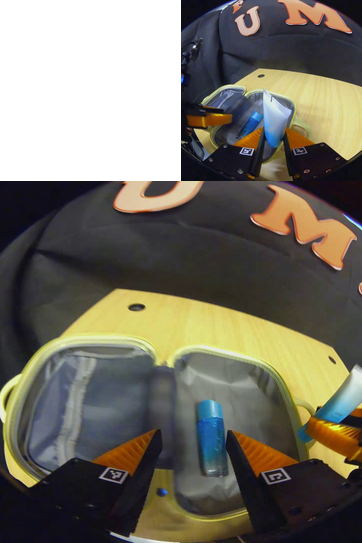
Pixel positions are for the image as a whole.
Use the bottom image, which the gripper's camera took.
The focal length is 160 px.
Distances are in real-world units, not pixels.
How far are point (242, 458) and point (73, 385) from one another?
285 mm

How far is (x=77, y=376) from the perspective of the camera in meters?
0.25

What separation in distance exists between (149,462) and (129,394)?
172 mm

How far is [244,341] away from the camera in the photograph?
46.8cm

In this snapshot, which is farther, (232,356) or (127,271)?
(127,271)

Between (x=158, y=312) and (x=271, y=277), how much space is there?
42.1cm

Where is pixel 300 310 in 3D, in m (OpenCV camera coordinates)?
(0.487, -0.252, 0.499)

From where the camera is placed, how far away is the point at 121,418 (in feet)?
0.73

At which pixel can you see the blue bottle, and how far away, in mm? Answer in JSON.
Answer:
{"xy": [211, 437], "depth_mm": 210}

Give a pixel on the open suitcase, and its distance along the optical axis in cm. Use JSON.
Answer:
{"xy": [226, 354], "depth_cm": 29.9}

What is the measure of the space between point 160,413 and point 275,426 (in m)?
0.22

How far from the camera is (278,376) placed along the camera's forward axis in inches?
10.62

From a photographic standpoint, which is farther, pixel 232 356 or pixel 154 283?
pixel 154 283

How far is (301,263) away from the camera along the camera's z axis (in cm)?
32.4

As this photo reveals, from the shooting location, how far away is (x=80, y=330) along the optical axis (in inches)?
15.25

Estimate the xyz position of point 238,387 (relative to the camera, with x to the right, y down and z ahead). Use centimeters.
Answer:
(12.2, 6.2, 31.9)

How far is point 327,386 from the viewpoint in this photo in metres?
0.38

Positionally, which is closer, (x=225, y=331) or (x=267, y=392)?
(x=267, y=392)

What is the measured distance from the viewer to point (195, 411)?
264 mm
